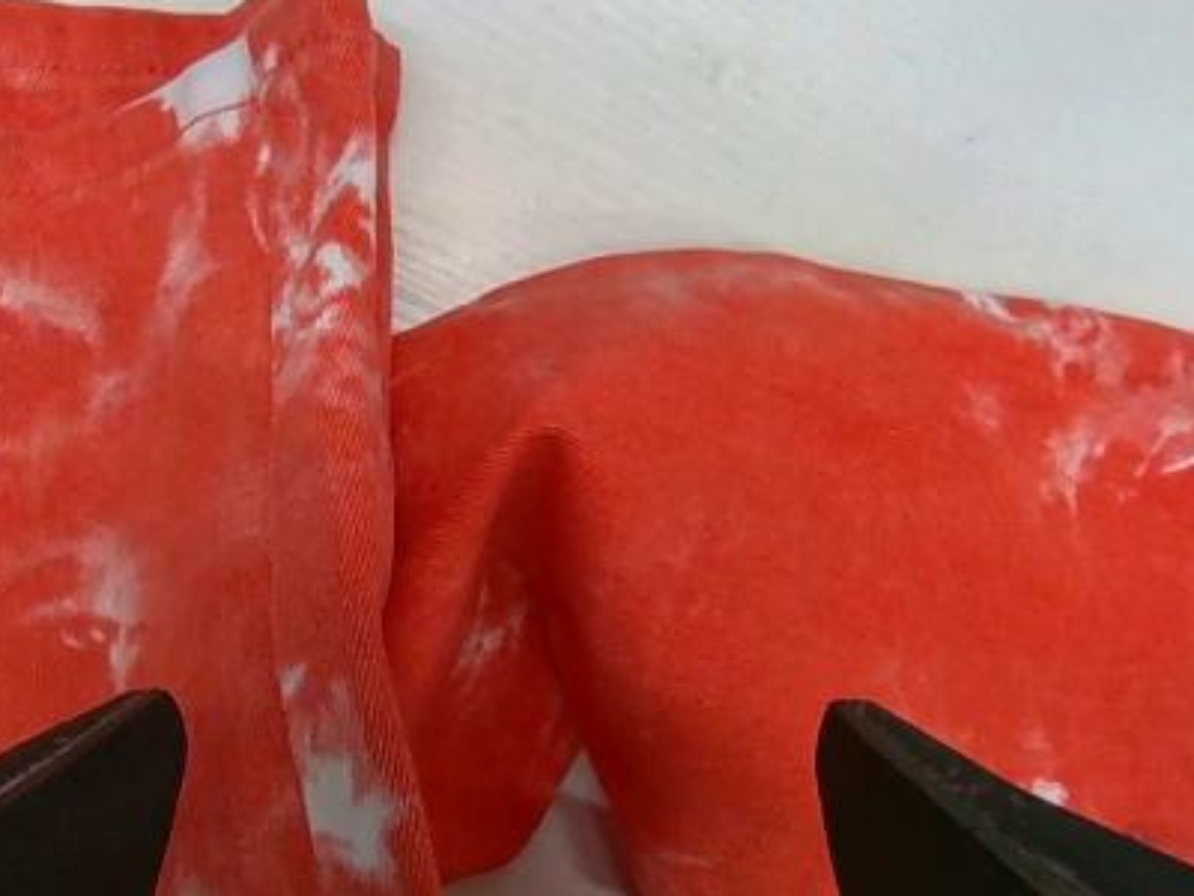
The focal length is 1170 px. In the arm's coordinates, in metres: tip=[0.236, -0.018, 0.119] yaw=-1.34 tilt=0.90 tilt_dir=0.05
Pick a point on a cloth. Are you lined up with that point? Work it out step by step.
Cloth: at (505, 589)
Where the gripper would land if it went straight down: (427, 677)
Gap right in the picture: about 0.016 m
Gap up in the picture: about 0.016 m
Picture right, in the arm's axes = (cos(yaw), sin(yaw)) = (cos(-1.34), sin(-1.34)) = (0.229, -0.973)
Picture up, in the arm's axes = (-sin(yaw), cos(yaw)) = (0.973, 0.229)
Move = gap right * picture right + gap up * picture up = 0.016 * (0.229, -0.973) + 0.016 * (0.973, 0.229) = (0.019, -0.012) m
New position = tip + move = (0.236, -0.018) + (0.019, -0.012) = (0.255, -0.030) m
Length of the move = sqrt(0.019^2 + (-0.012)^2) = 0.022 m
Lined up (within 0.02 m)? 0.022 >= 0.02, so no
